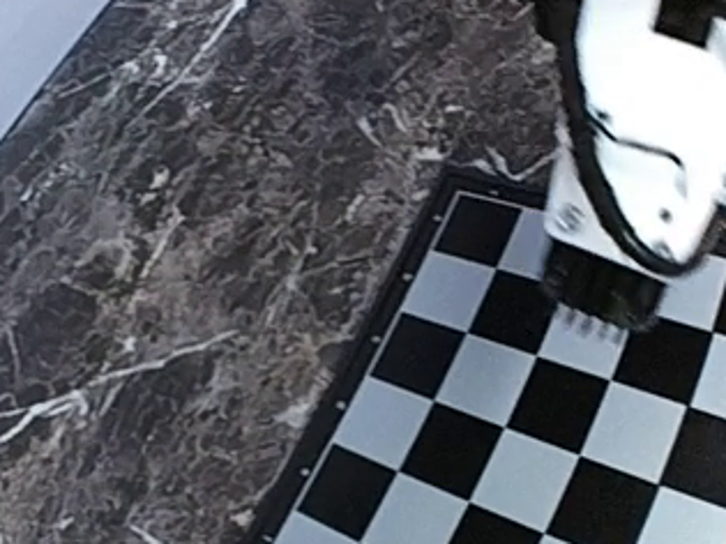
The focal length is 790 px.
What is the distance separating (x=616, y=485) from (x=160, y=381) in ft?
0.737

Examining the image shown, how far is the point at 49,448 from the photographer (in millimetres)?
384

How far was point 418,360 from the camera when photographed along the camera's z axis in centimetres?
32.6

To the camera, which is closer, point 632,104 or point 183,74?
point 632,104

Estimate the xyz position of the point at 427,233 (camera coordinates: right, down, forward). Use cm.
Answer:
(2.9, -1.7, 35.7)

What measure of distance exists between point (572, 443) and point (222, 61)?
13.14 inches

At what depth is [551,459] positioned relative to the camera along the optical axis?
28.7cm

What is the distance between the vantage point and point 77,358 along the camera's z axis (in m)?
0.409

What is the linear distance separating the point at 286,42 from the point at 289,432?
253mm

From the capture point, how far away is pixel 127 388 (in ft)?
1.273

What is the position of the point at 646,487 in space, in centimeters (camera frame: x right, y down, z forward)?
(10.5, 7.6, 27.0)

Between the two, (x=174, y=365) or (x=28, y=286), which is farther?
(x=28, y=286)

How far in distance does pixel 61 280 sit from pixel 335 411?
0.694ft

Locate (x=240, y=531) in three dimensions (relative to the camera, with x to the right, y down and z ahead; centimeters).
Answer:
(-5.1, 11.3, 32.9)

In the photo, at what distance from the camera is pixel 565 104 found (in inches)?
7.41

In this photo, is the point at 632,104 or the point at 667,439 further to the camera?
the point at 667,439

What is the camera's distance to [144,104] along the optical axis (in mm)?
500

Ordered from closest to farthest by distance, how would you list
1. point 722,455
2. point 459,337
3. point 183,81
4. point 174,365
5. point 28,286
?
point 722,455, point 459,337, point 174,365, point 28,286, point 183,81

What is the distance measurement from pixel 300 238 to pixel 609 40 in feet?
0.770

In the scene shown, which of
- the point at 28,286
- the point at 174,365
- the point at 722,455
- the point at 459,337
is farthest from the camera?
the point at 28,286

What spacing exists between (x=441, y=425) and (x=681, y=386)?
95 mm

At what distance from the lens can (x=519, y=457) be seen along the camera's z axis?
29.2 centimetres

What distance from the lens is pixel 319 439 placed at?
32.2 centimetres
